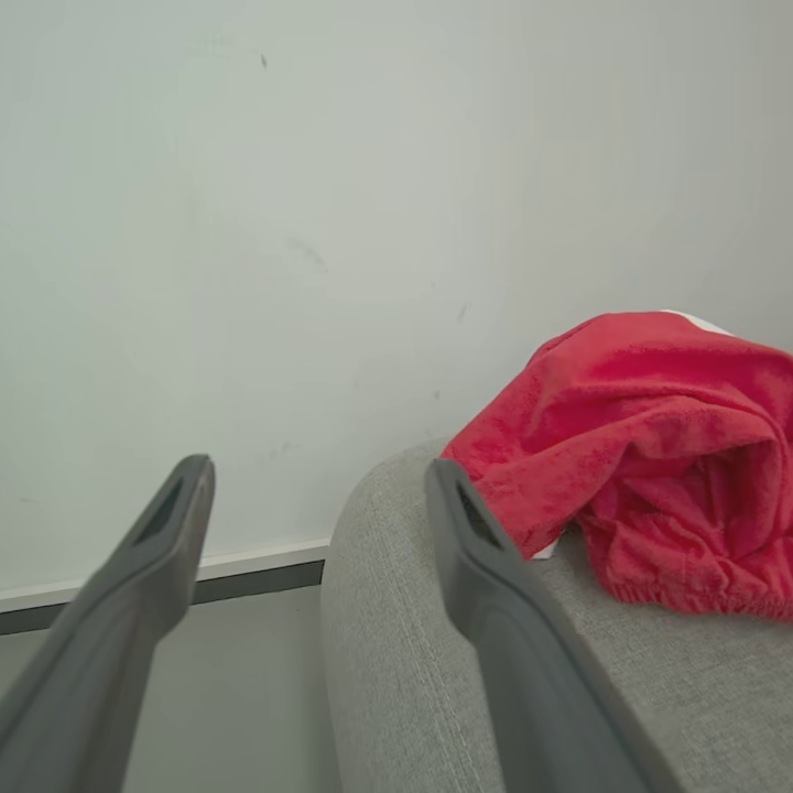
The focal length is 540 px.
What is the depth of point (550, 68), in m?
0.473
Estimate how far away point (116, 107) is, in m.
0.447
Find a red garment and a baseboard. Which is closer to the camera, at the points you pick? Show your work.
Red garment: at (663, 433), depth ≈ 19.2 cm
Baseboard: at (223, 565), depth ≈ 67.2 cm
Compare the depths: 19.2 < 67.2
Answer: red garment
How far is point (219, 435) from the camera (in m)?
0.600
